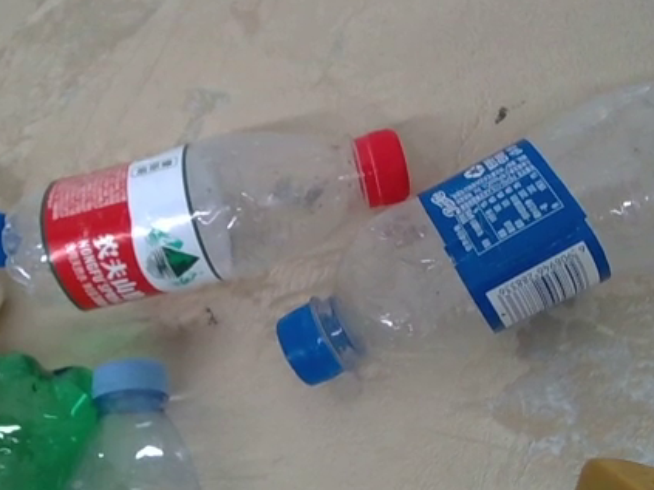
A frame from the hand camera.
**Question:** Is the spot at pixel [5, 62] farther from the camera than the spot at pixel [314, 141]?
**Answer:** yes

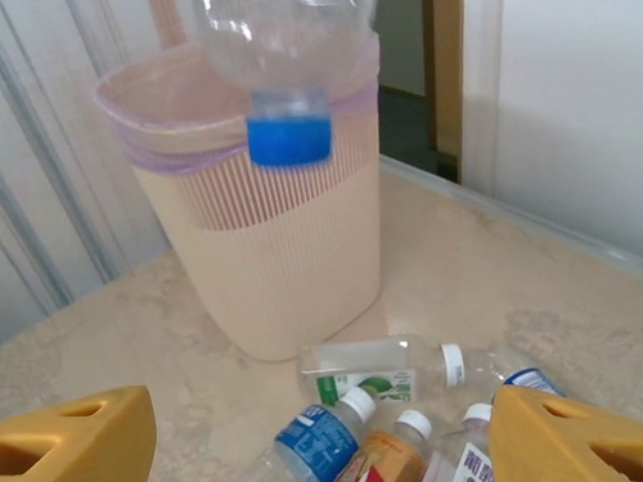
**Question:** Is the spot at pixel [605, 402] farther from the camera than the spot at pixel [320, 85]?
**Answer:** yes

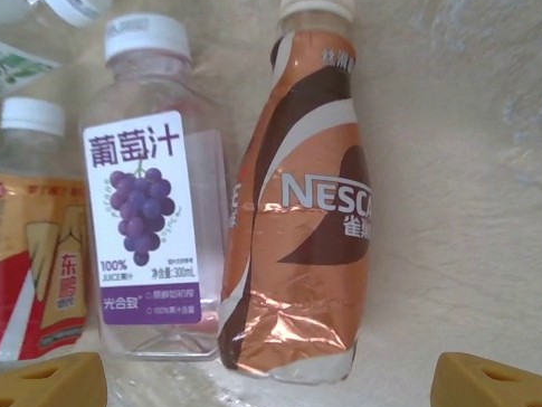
**Question:** Is the spot at pixel [119, 291] farther from the camera than the brown Nescafe bottle @ [302, 206]?
**Answer:** yes

